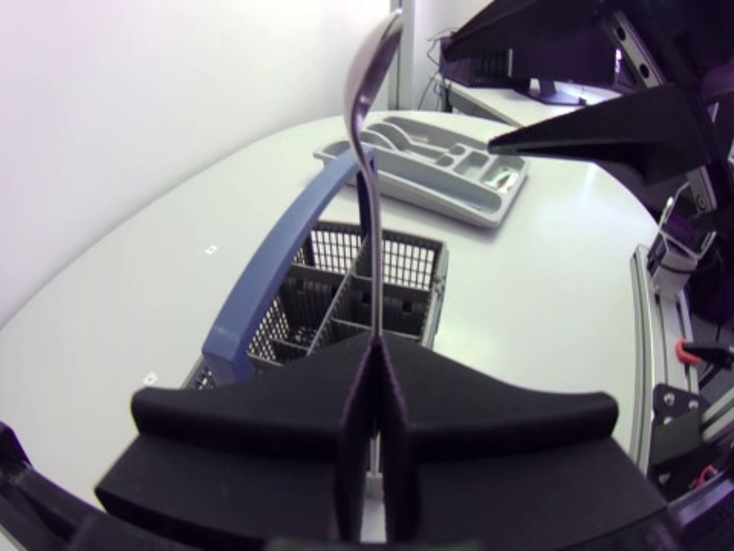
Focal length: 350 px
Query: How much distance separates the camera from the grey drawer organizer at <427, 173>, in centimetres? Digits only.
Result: 59.5
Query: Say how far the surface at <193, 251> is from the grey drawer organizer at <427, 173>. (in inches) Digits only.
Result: 16.6
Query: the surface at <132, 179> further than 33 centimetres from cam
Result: Yep.
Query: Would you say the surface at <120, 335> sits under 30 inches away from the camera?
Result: Yep.
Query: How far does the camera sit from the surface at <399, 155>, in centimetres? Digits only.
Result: 60.6
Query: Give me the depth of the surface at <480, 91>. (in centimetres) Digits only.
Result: 123.6
